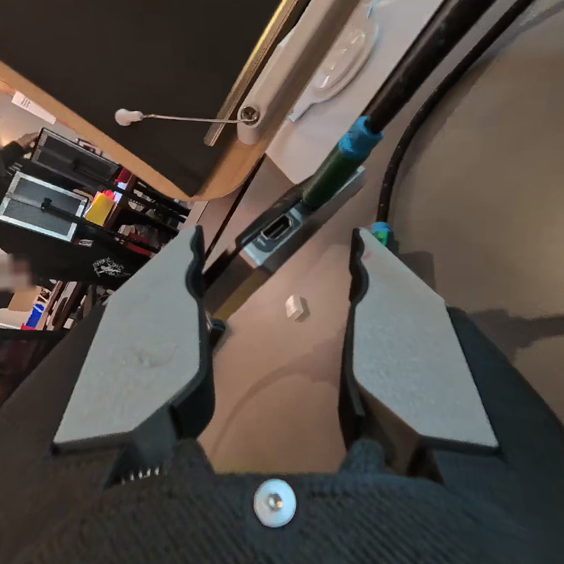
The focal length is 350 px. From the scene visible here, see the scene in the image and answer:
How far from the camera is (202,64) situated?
0.209 m

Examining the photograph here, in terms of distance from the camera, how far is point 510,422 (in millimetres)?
67

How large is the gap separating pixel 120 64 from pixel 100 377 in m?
0.225

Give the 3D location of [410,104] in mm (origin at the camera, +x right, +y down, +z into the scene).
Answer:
(89, -124, 234)

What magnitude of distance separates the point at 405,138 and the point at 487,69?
0.055m

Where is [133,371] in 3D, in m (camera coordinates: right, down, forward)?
(-0.031, 0.018, 0.075)

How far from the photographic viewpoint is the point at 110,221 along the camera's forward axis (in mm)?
1984

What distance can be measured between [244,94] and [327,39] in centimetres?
5.8

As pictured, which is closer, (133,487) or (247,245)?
(133,487)

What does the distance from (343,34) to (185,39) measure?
19.9cm

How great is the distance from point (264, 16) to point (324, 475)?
236 millimetres

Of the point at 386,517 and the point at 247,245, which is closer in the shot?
the point at 386,517

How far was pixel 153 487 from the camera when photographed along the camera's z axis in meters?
0.054

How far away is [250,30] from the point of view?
0.200m

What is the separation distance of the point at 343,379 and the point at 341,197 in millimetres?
80

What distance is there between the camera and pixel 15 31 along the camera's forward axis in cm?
21.8

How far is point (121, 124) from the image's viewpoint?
227 millimetres

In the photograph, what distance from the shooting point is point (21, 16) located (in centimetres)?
21.6

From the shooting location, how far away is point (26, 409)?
0.222 ft

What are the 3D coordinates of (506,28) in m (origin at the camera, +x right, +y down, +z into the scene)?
(0.128, -0.146, 0.191)
